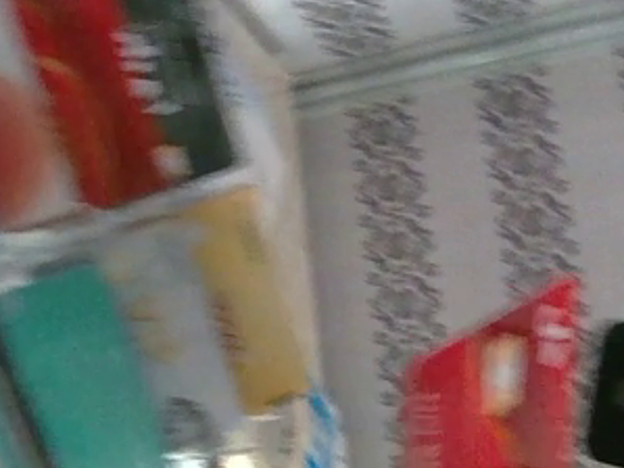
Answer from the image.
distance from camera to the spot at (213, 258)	304 mm.
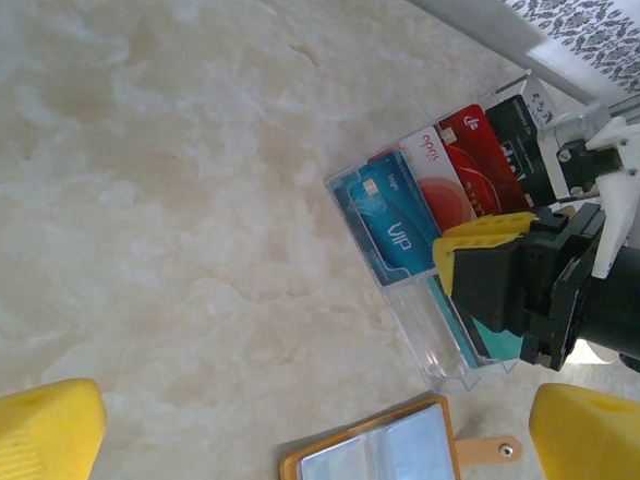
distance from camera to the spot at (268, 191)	300 mm.
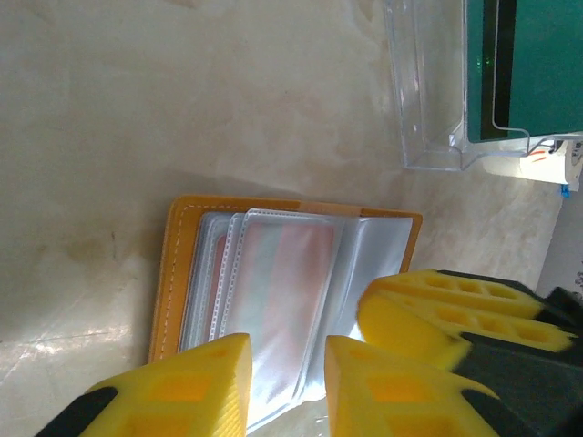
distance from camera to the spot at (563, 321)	129 mm.
